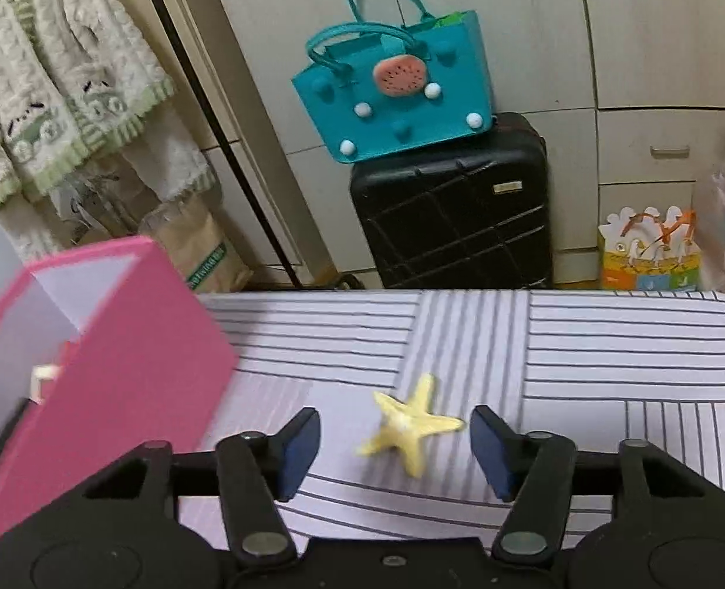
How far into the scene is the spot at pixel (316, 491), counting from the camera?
0.210 metres
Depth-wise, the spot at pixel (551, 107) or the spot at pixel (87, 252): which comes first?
The spot at pixel (87, 252)
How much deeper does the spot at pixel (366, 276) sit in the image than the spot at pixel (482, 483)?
1.061 metres
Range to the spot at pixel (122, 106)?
0.897 metres
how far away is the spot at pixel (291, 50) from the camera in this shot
0.821 metres
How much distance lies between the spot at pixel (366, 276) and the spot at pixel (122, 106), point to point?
0.821 metres
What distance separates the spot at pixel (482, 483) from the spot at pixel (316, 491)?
0.085 metres
